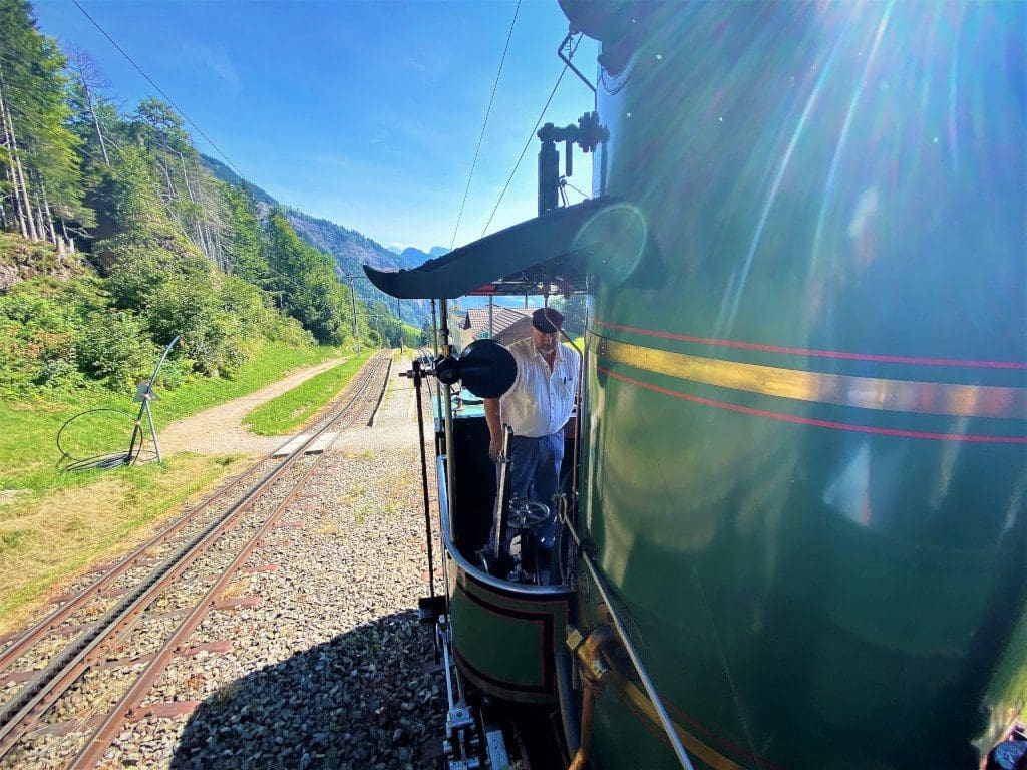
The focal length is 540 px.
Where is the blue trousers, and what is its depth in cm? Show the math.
Position in the image: (539, 474)
Opposite edges: (536, 438), (545, 546)
Apparent size = sqrt((545 - 536)^2 + (546 - 438)^2) = 108 px
Physical size: about 65.5 cm
Depth = focal length * physical size / apparent size = 540 * 65.5 / 108 = 327.5 cm
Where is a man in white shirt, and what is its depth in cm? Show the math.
Position in the image: (537, 413)
Opposite edges: (545, 308), (545, 546)
Apparent size = 546 - 308 = 238 px
Physical size: about 140.2 cm
Depth = focal length * physical size / apparent size = 540 * 140.2 / 238 = 318.1 cm
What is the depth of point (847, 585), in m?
1.284
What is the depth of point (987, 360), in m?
1.172
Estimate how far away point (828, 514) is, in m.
1.283
